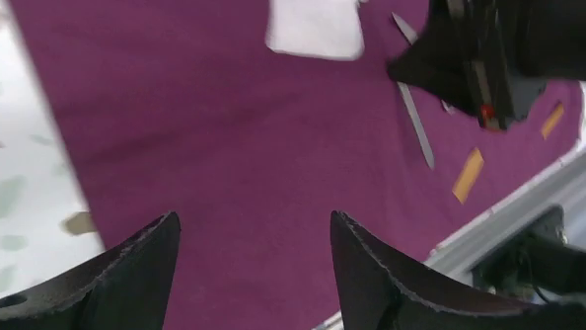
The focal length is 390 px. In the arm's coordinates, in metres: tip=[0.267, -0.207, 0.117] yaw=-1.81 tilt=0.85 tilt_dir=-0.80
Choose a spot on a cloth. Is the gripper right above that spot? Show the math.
Cloth: pixel (182, 116)
Going straight down, the gripper lands at: (172, 170)
Error right in the image ≈ 0.006 m
Error up in the image ≈ 0.033 m
Image right, in the arm's axes = (cos(yaw), sin(yaw)) = (cos(-1.81), sin(-1.81)) = (-0.237, -0.972)
Image up, in the arm's axes = (-sin(yaw), cos(yaw)) = (0.972, -0.237)
Move = error right × image right + error up × image up = 0.006 × (-0.237, -0.972) + 0.033 × (0.972, -0.237) = (0.031, -0.014) m
Goal = tip + move = (0.267, -0.207) + (0.031, -0.014) = (0.298, -0.221) m
Distance to move = √(0.031² + (-0.014)²) = 0.034 m
Lined up (within 0.02 m)? 0.034 ≥ 0.02, so no
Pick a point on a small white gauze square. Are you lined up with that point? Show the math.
Small white gauze square: pixel (313, 22)
Going straight down, the gripper lands at: (172, 170)
Error right in the image ≈ 0.104 m
Error up in the image ≈ 0.097 m
Image right, in the arm's axes = (cos(yaw), sin(yaw)) = (cos(-1.81), sin(-1.81)) = (-0.237, -0.972)
Image up, in the arm's axes = (-sin(yaw), cos(yaw)) = (0.972, -0.237)
Move = error right × image right + error up × image up = 0.104 × (-0.237, -0.972) + 0.097 × (0.972, -0.237) = (0.070, -0.124) m
Goal = tip + move = (0.267, -0.207) + (0.070, -0.124) = (0.337, -0.331) m
Distance to move = √(0.070² + (-0.124)²) = 0.142 m
Lined up (within 0.02 m)? 0.142 ≥ 0.02, so no
